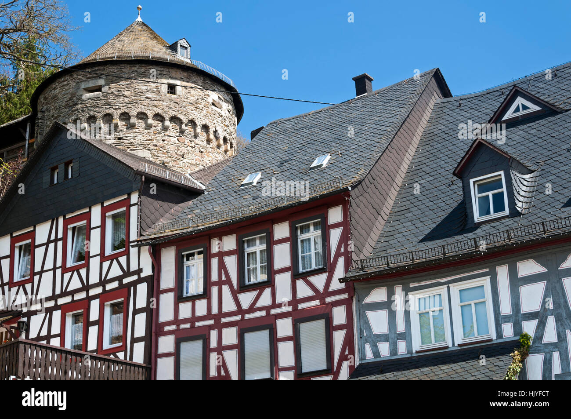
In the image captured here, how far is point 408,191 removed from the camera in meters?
18.6

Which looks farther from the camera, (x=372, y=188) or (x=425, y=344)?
(x=372, y=188)

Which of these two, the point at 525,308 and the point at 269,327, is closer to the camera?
the point at 525,308

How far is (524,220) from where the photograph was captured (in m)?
15.2

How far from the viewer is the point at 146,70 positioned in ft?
107

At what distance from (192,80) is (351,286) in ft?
63.3

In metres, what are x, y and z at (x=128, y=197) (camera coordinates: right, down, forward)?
(-4.13, -0.32, 20.86)

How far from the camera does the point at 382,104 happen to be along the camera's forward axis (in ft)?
73.0

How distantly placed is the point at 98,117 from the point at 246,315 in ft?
54.6

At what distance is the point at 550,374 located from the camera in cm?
1346

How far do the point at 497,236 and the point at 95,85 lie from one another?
21.5 meters

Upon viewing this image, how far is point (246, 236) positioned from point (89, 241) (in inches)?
202

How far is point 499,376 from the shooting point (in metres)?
13.2

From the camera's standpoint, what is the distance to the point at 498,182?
53.5 ft

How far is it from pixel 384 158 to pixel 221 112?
54.4ft

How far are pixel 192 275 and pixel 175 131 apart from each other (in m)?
14.2

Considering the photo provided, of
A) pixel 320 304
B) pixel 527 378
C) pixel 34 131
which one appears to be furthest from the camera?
pixel 34 131

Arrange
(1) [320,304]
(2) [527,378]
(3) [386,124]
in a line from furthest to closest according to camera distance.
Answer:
(3) [386,124]
(1) [320,304]
(2) [527,378]

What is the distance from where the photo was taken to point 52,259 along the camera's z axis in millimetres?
21875

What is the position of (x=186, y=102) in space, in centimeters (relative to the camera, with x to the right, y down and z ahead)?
(-411, -443, 3294)

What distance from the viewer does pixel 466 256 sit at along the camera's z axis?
15.0 m

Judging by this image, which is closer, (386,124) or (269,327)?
(269,327)
